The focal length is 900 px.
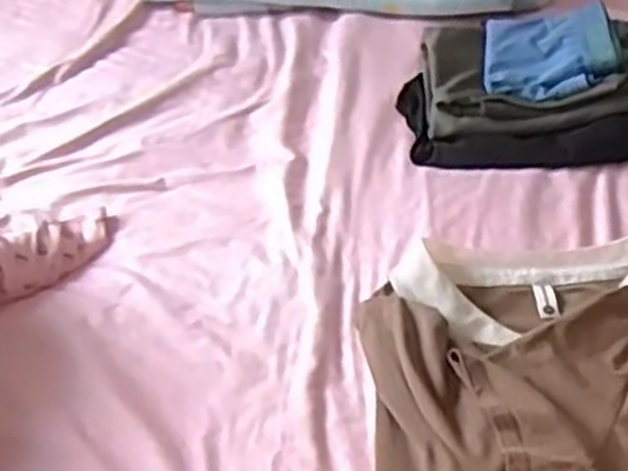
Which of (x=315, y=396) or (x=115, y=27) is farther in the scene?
(x=115, y=27)

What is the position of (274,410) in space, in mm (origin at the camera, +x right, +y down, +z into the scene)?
(-30, 142, 737)

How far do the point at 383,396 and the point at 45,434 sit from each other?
27.4cm

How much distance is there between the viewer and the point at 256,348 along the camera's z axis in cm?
78.7

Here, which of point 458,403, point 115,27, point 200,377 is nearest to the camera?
point 458,403

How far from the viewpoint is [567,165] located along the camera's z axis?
0.924 m

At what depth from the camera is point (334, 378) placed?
74.9 cm

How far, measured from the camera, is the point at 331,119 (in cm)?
101.2

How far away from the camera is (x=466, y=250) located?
0.813 metres

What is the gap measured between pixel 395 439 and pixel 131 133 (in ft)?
1.740

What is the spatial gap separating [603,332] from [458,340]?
4.79 inches

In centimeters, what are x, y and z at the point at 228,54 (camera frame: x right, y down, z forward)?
(-9.9, -22.0, 116.4)

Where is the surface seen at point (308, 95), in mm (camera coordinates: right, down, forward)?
(-2, -157, 1059)

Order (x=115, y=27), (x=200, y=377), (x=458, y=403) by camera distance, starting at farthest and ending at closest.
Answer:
(x=115, y=27) → (x=200, y=377) → (x=458, y=403)

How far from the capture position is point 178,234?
92.8cm

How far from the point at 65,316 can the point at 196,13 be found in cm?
56.8

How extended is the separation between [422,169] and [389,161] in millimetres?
37

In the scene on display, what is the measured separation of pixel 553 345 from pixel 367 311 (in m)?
0.162

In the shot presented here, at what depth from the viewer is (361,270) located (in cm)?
83.4

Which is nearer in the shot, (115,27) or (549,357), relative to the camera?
(549,357)

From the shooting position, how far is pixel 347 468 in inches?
26.94

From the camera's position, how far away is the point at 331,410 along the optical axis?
2.381 ft
